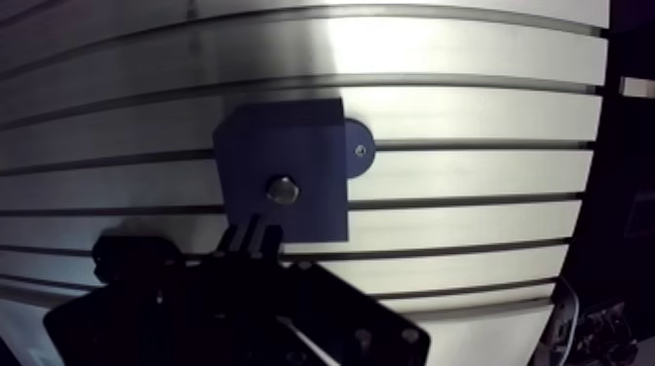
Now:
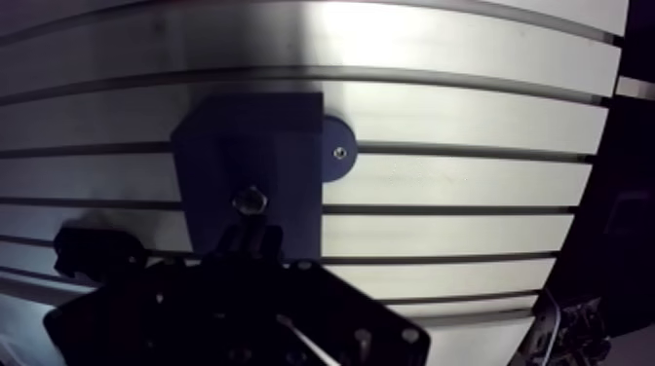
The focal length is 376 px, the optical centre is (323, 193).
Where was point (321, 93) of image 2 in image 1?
[340, 99]
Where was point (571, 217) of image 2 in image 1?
[579, 203]
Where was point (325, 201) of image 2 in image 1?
[349, 197]
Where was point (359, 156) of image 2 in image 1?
[377, 153]
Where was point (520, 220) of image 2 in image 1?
[530, 208]
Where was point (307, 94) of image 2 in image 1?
[329, 100]
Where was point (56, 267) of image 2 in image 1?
[96, 276]
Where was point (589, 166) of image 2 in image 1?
[590, 153]
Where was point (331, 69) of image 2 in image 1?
[349, 77]
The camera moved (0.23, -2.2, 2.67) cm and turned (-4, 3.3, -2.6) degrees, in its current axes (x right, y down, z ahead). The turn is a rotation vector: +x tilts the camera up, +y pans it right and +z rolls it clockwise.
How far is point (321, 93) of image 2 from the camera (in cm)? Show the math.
Match in image 1: (340, 99)
Lens distortion: small
With the camera's turn undone = (340, 99) rotated by (4, -3.3, 2.6) degrees = (323, 71)
Shift in y = 71 − 93 = -22 px
Pixels from centre = 71 − 193 = -122 px
Depth = (focal length × move down − pixels from centre × move ahead) / shift = (376 × (-2.2) − (-122) × 2.67) / (-22) = (-827.2 − (-325.74)) / (-22) = -501.46 / (-22) = 22.8 cm
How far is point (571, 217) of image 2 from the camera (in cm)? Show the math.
Match in image 1: (579, 203)
Lens distortion: too large to triangulate
Depth by eye ≈ 27.8 cm
